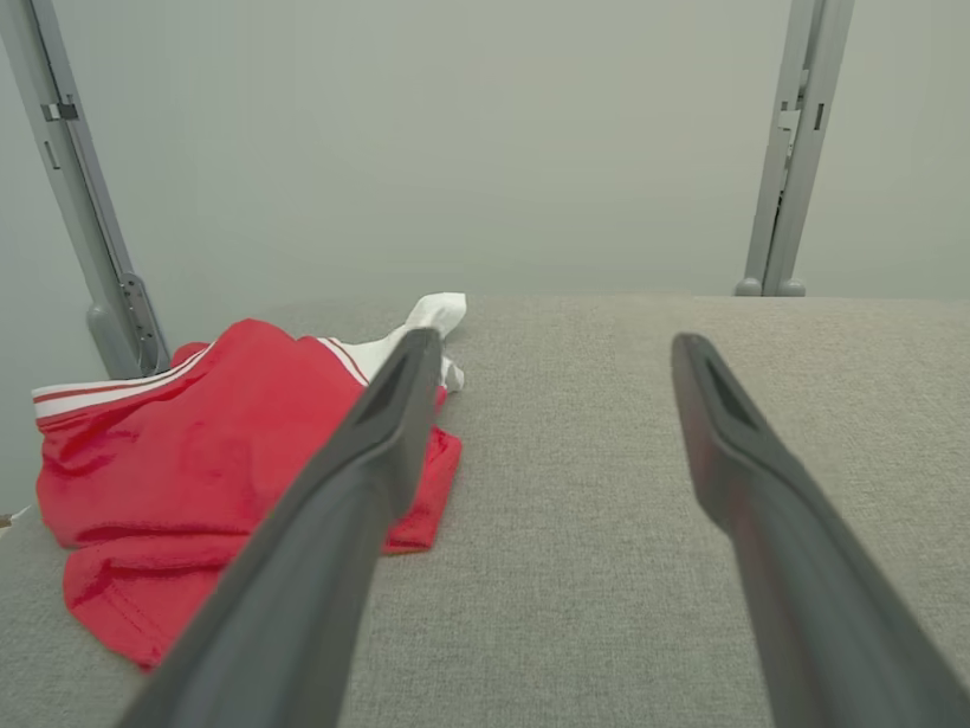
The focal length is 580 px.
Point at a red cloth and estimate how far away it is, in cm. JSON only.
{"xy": [179, 449], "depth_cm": 29.5}
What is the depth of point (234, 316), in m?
0.93
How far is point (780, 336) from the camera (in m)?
0.46
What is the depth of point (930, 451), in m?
0.33
